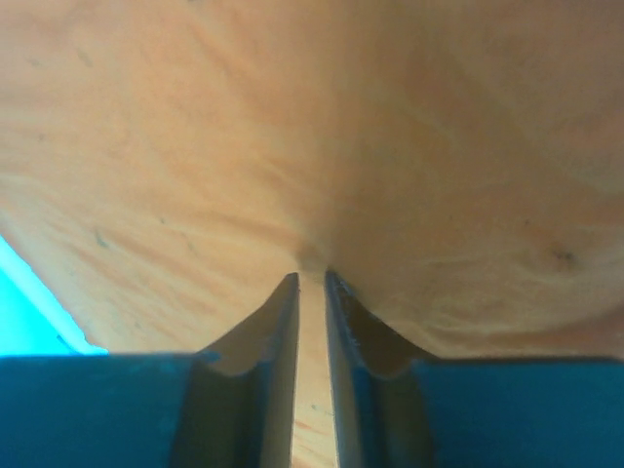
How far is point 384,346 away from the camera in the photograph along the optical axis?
0.286ft

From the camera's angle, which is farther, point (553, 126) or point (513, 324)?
point (513, 324)

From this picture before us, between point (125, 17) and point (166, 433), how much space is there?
0.520 feet

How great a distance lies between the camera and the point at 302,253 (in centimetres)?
16.0

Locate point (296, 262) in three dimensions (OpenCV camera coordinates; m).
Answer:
(-0.012, 0.012, 0.166)

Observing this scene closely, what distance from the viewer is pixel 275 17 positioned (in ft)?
0.35

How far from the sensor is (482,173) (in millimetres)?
101

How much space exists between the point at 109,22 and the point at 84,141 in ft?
0.28

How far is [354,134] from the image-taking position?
114 millimetres

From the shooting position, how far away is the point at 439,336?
0.473ft

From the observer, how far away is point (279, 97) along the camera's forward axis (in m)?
0.12

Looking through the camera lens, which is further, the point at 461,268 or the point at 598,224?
the point at 461,268

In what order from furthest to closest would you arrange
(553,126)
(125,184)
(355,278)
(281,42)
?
(125,184) → (355,278) → (281,42) → (553,126)

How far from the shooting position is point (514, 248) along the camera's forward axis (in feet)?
0.36

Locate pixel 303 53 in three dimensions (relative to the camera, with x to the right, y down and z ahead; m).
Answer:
(-0.006, -0.052, 0.108)

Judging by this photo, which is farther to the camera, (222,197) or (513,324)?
(222,197)

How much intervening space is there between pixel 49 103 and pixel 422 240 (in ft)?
0.72

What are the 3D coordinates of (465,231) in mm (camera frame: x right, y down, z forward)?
(42, -1, 113)

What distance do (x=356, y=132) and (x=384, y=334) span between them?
5.9 centimetres

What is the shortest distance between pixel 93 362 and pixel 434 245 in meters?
0.10

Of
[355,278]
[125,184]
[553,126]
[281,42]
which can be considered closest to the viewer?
[553,126]

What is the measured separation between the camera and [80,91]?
18.4 centimetres

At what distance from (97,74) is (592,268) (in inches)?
8.10
